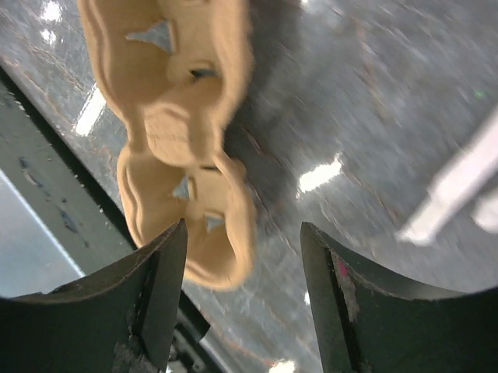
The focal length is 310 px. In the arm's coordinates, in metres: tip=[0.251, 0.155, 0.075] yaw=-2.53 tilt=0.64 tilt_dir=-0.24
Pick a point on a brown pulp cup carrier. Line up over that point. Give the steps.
Brown pulp cup carrier: at (175, 114)
Going straight down, the gripper lands at: (287, 183)
Gap right in the picture ≈ -0.052 m
Gap up in the picture ≈ 0.049 m
Picture right, in the arm's axes = (cos(yaw), sin(yaw)) = (cos(-2.53), sin(-2.53)) = (-0.819, -0.574)
Picture up, in the arm's axes = (-sin(yaw), cos(yaw)) = (0.574, -0.819)
Move = gap right × picture right + gap up × picture up = -0.052 × (-0.819, -0.574) + 0.049 × (0.574, -0.819) = (0.071, -0.010) m
Target = tip + move = (0.251, 0.155) + (0.071, -0.010) = (0.322, 0.145) m
Length of the move = √(0.071² + (-0.010)²) = 0.072 m
Lined up before moving (within 0.02 m)? 0.072 ≥ 0.02, so no
